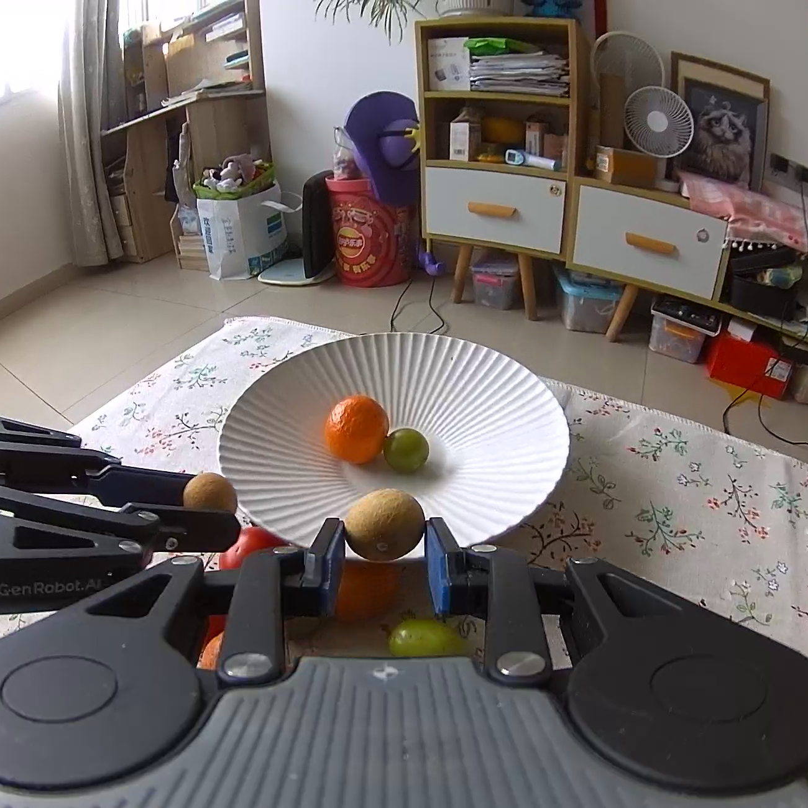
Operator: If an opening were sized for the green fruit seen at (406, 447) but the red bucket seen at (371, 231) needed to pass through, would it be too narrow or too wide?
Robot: too narrow
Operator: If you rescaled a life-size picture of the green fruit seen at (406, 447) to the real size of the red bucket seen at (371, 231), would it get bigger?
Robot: yes
